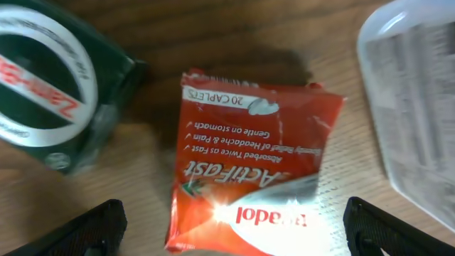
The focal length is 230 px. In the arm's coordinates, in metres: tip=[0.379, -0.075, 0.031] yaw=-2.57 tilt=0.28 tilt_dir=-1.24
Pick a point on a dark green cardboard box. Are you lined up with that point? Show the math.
Dark green cardboard box: pixel (64, 84)
Spot straight below the gripper: (225, 203)
Gap right in the picture ≈ -0.067 m
Gap up in the picture ≈ 0.050 m
Picture right, in the arm's axes = (cos(yaw), sin(yaw)) = (cos(-2.57), sin(-2.57)) = (-0.841, -0.541)
Picture up, in the arm's axes = (-sin(yaw), cos(yaw)) = (0.541, -0.841)
Move = gap right × picture right + gap up × picture up = -0.067 × (-0.841, -0.541) + 0.050 × (0.541, -0.841) = (0.083, -0.006) m
Target = tip + move = (0.379, -0.075) + (0.083, -0.006) = (0.462, -0.081) m
Length of the move = √(0.083² + (-0.006)²) = 0.083 m
Lined up (within 0.02 m)? 0.083 ≥ 0.02, so no
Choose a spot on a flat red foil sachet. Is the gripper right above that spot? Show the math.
Flat red foil sachet: pixel (248, 163)
Spot straight below the gripper: (225, 203)
Gap right in the picture ≈ 0.008 m
Gap up in the picture ≈ 0.018 m
Picture right, in the arm's axes = (cos(yaw), sin(yaw)) = (cos(-2.57), sin(-2.57)) = (-0.841, -0.541)
Picture up, in the arm's axes = (-sin(yaw), cos(yaw)) = (0.541, -0.841)
Move = gap right × picture right + gap up × picture up = 0.008 × (-0.841, -0.541) + 0.018 × (0.541, -0.841) = (0.003, -0.019) m
Target = tip + move = (0.379, -0.075) + (0.003, -0.019) = (0.382, -0.094) m
Length of the move = √(0.003² + (-0.019)²) = 0.019 m
Lined up (within 0.02 m)? 0.019 < 0.02, so yes
